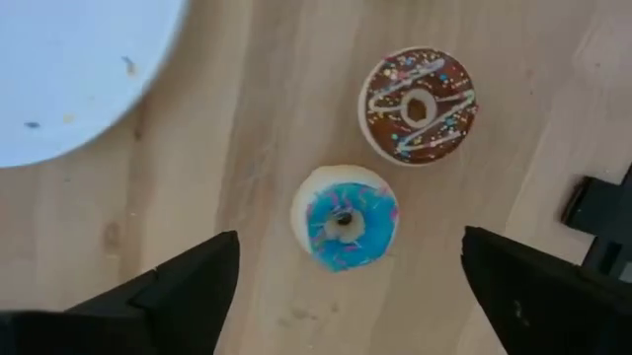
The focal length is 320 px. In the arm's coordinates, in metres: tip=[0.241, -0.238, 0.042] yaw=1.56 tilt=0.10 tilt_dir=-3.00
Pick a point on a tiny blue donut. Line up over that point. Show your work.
Tiny blue donut: at (344, 217)
Where the gripper would land: (343, 208)
Error right in the image ≈ 0.001 m
Error up in the image ≈ -0.005 m
Image right, in the arm's axes = (cos(yaw), sin(yaw)) = (cos(1.56), sin(1.56)) = (0.011, 1.000)
Image up, in the arm's axes = (-sin(yaw), cos(yaw)) = (-1.000, 0.011)
Move = error right × image right + error up × image up = 0.001 × (0.011, 1.000) + (-0.005) × (-1.000, 0.011) = (0.005, 0.001) m
Goal = tip + move = (0.241, -0.238) + (0.005, 0.001) = (0.246, -0.237) m
Length of the move = √(0.005² + 0.001²) = 0.005 m
Lined up already (within 0.02 m)? 0.005 < 0.02, so yes
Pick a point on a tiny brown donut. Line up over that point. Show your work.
Tiny brown donut: at (418, 105)
Where the gripper would land: (343, 208)
Error right in the image ≈ 0.031 m
Error up in the image ≈ 0.043 m
Image right, in the arm's axes = (cos(yaw), sin(yaw)) = (cos(1.56), sin(1.56)) = (0.011, 1.000)
Image up, in the arm's axes = (-sin(yaw), cos(yaw)) = (-1.000, 0.011)
Move = error right × image right + error up × image up = 0.031 × (0.011, 1.000) + 0.043 × (-1.000, 0.011) = (-0.043, 0.031) m
Goal = tip + move = (0.241, -0.238) + (-0.043, 0.031) = (0.198, -0.207) m
Length of the move = √((-0.043)² + 0.031²) = 0.053 m
Lined up already (within 0.02 m)? 0.053 ≥ 0.02, so no
